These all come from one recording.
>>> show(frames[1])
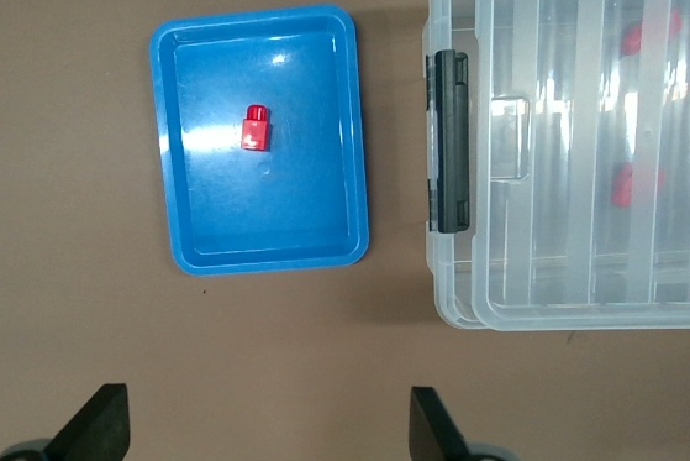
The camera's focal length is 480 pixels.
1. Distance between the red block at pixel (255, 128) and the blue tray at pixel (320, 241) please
roughly 0.176m
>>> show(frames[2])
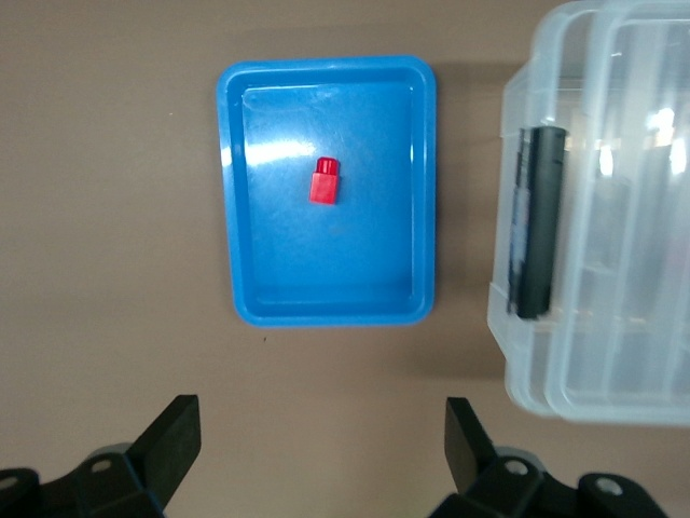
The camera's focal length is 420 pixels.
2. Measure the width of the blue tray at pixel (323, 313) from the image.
That'd be about 0.266m.
